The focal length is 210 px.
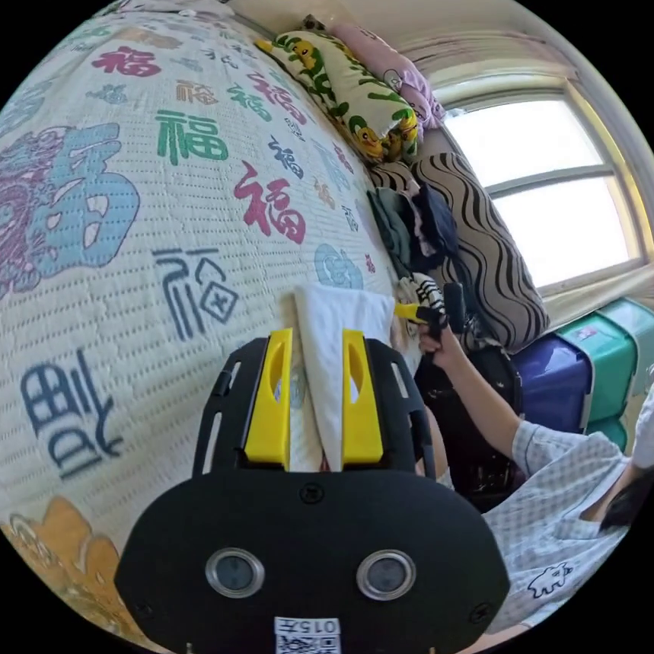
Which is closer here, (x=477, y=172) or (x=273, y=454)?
(x=273, y=454)

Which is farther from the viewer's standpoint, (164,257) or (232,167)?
(232,167)

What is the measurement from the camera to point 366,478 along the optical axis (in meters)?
0.049

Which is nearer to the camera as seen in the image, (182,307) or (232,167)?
(182,307)

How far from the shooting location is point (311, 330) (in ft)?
0.703

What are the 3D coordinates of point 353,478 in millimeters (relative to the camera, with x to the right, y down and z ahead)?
(8, 41, 49)

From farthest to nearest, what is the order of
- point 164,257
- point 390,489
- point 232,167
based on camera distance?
point 232,167 > point 164,257 > point 390,489

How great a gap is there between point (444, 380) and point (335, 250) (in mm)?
657

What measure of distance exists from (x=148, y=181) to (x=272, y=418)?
19.5cm

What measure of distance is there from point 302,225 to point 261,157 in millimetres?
114

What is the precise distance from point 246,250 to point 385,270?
0.437m

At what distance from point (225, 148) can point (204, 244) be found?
144mm

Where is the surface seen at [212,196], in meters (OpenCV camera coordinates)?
(-0.105, -0.120, 0.158)

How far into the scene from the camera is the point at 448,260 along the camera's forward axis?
82.9 cm

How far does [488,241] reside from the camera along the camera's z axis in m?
0.732

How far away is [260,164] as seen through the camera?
0.715 ft

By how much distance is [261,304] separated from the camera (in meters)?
0.185

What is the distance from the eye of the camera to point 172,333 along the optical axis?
117 mm

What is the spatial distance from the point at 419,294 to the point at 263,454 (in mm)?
600

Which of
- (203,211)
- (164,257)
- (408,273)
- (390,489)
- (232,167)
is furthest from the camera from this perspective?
(408,273)

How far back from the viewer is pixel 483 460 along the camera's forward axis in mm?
597

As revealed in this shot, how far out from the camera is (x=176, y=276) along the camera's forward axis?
12.5cm

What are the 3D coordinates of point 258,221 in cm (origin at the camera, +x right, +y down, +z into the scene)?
(-7.1, -11.0, 20.0)
